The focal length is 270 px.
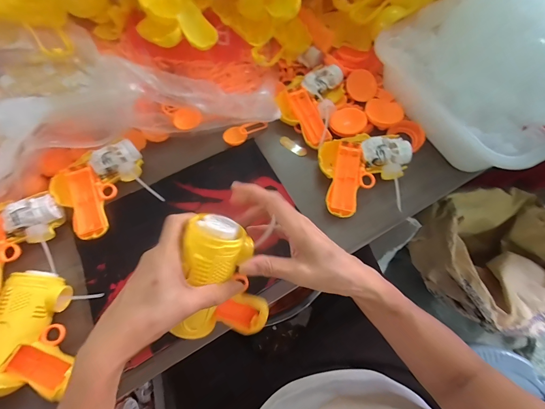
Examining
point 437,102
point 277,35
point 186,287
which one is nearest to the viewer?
point 186,287

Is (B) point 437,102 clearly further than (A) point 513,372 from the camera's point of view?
No

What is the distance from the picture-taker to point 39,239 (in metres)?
0.38

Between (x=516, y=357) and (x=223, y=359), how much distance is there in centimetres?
64.9

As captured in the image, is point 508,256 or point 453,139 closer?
point 453,139

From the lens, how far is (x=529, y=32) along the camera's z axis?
0.37m

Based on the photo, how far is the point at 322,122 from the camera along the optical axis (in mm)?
446

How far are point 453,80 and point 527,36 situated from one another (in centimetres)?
9.2

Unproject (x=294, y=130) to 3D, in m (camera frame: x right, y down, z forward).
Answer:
(0.039, -0.128, 0.469)

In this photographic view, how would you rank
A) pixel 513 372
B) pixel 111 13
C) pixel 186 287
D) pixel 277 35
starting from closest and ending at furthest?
pixel 186 287, pixel 111 13, pixel 277 35, pixel 513 372

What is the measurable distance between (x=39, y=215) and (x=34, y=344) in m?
0.17

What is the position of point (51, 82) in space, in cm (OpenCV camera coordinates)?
(-32.7, -18.1, 40.0)

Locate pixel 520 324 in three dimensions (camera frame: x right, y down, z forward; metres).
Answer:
(0.581, 0.281, 0.634)

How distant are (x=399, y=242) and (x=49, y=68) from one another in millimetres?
781

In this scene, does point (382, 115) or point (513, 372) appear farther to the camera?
point (513, 372)

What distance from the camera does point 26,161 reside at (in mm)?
390

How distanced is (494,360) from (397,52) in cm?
68.6

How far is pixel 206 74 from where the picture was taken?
1.579 feet

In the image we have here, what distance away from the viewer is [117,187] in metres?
0.41

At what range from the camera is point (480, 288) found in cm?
61.7

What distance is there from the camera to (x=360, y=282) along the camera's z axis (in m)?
0.26

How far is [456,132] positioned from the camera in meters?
0.38

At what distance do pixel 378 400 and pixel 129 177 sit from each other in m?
0.46
